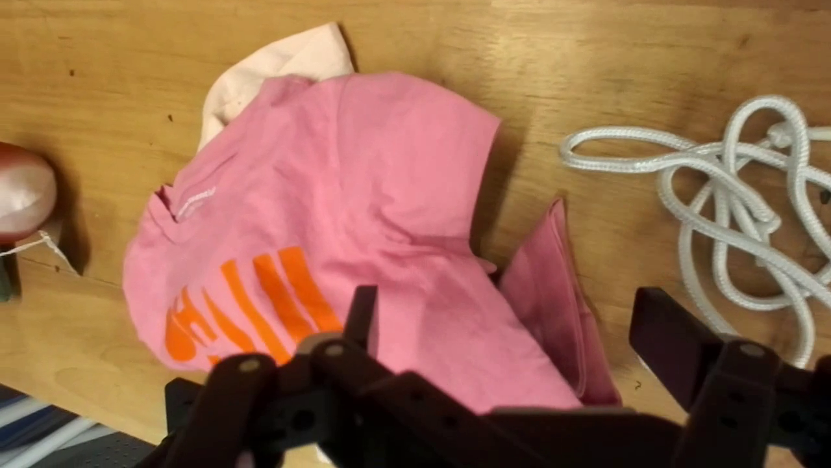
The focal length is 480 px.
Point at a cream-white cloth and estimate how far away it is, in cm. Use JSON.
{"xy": [310, 54], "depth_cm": 27.1}
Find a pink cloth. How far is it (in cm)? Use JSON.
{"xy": [321, 199], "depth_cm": 24.2}
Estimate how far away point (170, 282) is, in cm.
30.0
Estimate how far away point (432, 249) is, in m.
0.224
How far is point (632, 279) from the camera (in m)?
0.259
